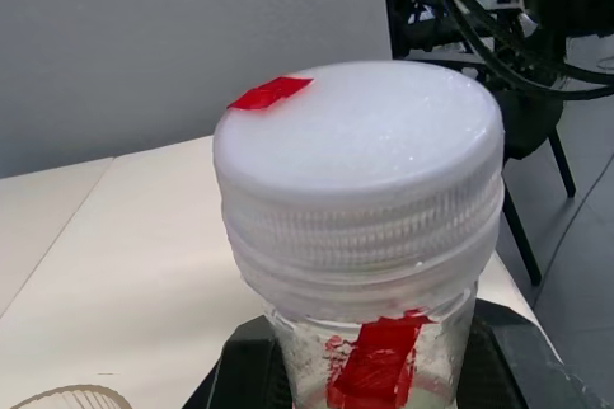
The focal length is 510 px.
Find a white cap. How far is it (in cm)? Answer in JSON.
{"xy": [362, 183], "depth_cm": 5.5}
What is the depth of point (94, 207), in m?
0.538
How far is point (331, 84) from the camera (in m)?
0.073
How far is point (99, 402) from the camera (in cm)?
19.1
